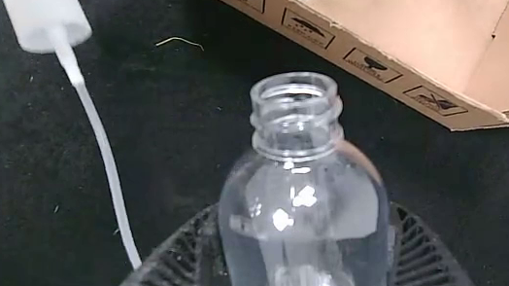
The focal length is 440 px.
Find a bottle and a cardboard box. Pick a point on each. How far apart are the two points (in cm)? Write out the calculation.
Bottle: pixel (304, 202), depth ≈ 10.9 cm
Cardboard box: pixel (459, 34), depth ≈ 22.5 cm
Gap across the image ≈ 11.1 cm
Depth gap = 22.5 − 10.9 = 11.6 cm
Total distance = √(gap across the image² + depth gap²) = √(11.1² + 11.6²) = 16.1 cm
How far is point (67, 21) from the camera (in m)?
0.143
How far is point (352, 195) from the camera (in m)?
0.113
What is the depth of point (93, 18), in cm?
20.9
